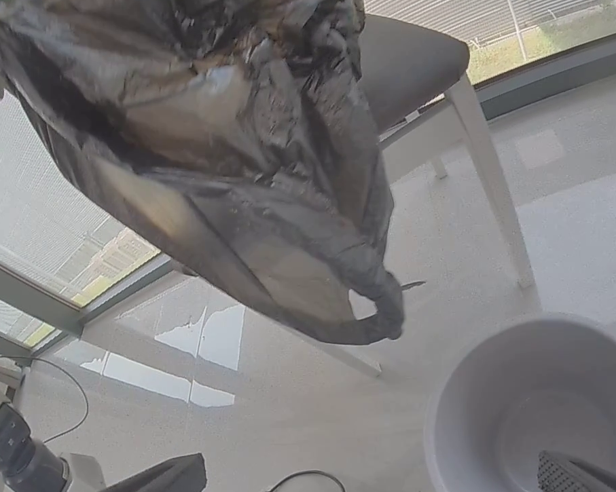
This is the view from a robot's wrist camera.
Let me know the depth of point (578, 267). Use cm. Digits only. 48.9
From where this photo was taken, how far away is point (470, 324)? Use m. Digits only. 0.568
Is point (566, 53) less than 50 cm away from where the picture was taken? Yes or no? no
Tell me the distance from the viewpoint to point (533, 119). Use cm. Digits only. 72.4
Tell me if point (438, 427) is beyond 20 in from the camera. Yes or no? no
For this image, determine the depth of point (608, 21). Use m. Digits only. 0.605
